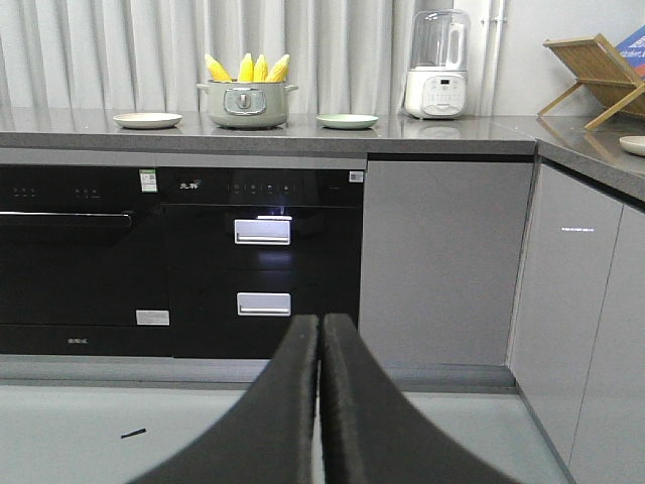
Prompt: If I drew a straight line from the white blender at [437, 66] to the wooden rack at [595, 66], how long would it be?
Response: 48.8cm

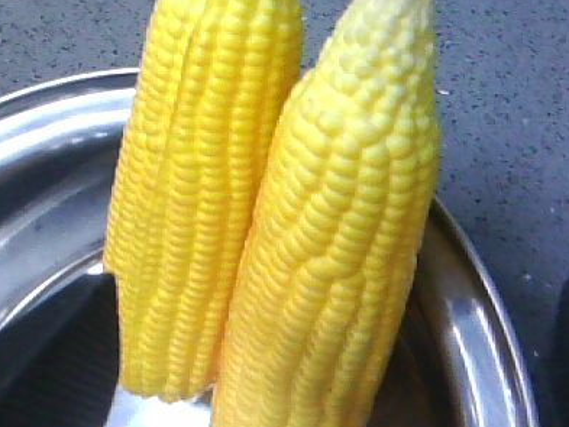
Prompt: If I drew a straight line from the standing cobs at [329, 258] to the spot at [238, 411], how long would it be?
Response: 7.3cm

